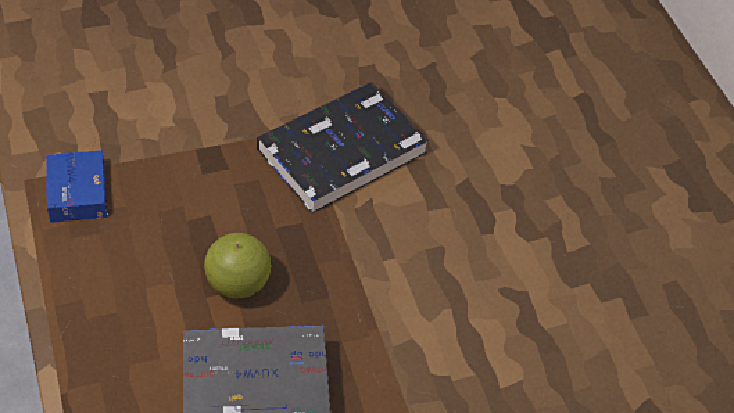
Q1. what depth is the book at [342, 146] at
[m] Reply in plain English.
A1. I'd say 1.46 m.

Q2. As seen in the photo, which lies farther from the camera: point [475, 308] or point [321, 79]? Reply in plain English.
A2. Point [321, 79] is the farther one.

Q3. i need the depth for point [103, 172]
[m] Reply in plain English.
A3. Maybe 1.40 m.

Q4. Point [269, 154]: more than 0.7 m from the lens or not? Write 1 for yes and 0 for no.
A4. 1

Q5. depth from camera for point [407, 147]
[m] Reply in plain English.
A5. I'd estimate 1.47 m.

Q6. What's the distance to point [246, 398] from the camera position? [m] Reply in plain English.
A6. Roughly 1.22 m from the viewpoint.

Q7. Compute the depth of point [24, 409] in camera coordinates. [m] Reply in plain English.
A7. Close to 2.21 m.

